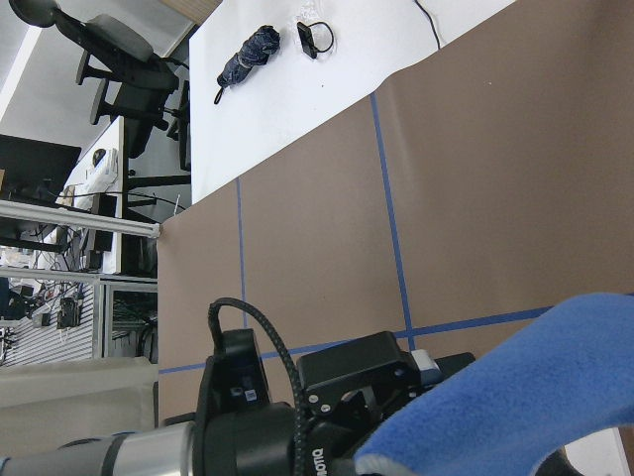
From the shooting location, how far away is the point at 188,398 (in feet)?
3.52

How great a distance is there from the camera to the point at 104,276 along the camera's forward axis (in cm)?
182.4

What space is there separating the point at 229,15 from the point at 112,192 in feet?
3.07

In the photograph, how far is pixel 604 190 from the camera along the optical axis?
19.75 inches

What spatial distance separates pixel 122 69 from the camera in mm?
2452

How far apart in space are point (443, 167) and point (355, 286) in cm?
23.5

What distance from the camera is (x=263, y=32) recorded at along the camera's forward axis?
114.1 centimetres

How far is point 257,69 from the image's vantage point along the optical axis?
48.46 inches

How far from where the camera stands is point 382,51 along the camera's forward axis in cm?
90.7

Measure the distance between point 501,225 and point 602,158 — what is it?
133 millimetres

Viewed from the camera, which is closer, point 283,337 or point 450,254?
point 450,254

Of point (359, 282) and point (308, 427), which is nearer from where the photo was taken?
point (308, 427)

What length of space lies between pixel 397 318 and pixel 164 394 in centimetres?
74.8

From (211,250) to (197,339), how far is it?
0.698 ft

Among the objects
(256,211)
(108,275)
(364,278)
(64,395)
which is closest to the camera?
(364,278)

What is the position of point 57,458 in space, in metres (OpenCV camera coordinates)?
(-0.165, 0.141, 0.289)

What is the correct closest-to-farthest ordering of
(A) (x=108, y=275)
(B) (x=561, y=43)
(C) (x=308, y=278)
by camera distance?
(B) (x=561, y=43), (C) (x=308, y=278), (A) (x=108, y=275)

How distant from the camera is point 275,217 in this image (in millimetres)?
924

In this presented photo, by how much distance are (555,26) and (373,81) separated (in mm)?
398

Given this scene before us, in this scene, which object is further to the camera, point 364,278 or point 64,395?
point 64,395

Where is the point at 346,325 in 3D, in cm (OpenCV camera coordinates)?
(4.6, 14.6, 75.1)

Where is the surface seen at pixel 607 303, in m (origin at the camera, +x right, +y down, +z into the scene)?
(0.148, 0.034, 0.233)

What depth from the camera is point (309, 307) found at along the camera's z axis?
819 millimetres
